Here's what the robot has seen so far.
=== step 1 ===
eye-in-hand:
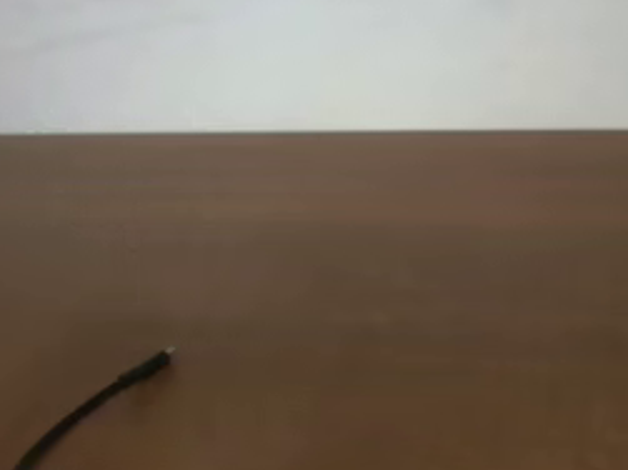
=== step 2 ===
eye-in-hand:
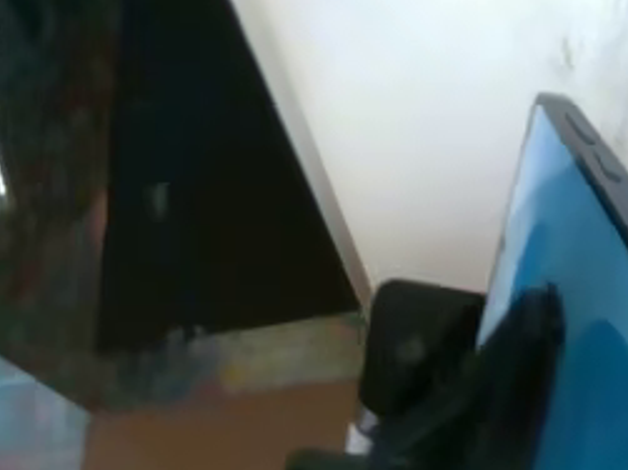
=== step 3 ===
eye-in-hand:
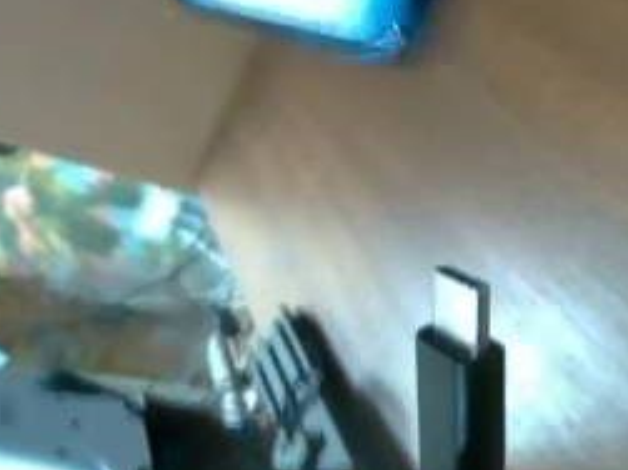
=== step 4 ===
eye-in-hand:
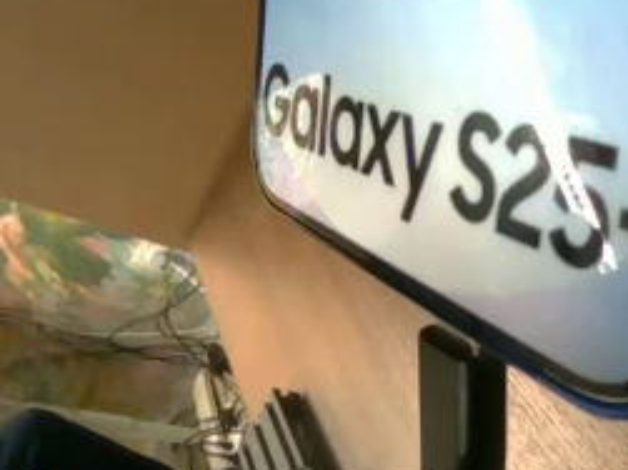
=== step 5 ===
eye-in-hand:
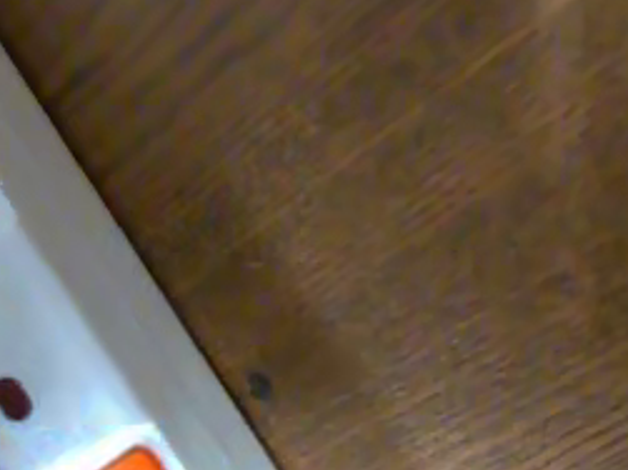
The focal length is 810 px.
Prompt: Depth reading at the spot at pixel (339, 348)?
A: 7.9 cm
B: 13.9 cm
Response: B: 13.9 cm

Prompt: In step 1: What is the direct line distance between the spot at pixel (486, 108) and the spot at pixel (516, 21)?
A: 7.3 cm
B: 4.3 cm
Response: A: 7.3 cm

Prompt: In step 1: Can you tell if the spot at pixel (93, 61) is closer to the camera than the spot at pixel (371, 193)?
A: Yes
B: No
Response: B: No

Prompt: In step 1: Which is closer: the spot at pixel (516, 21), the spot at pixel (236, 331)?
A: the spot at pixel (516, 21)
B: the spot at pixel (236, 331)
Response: B: the spot at pixel (236, 331)

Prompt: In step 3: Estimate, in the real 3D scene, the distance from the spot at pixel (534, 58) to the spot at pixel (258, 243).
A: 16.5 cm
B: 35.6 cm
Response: B: 35.6 cm

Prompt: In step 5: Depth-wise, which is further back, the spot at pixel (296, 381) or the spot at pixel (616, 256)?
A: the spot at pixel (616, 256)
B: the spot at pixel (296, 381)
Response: B: the spot at pixel (296, 381)

